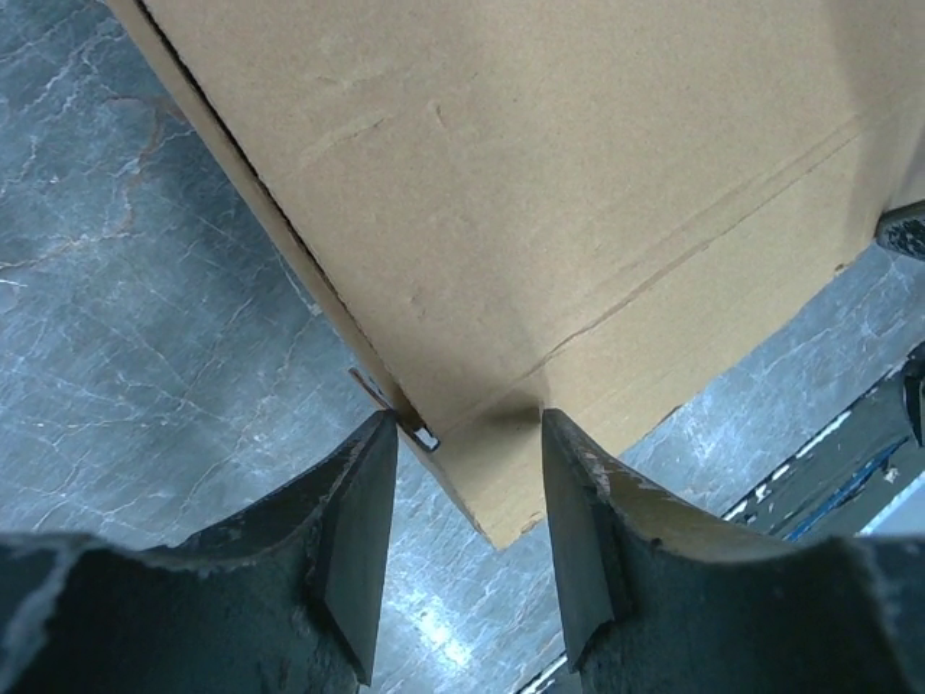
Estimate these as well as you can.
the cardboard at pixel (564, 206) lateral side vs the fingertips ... right
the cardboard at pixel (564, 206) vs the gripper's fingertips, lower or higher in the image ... higher
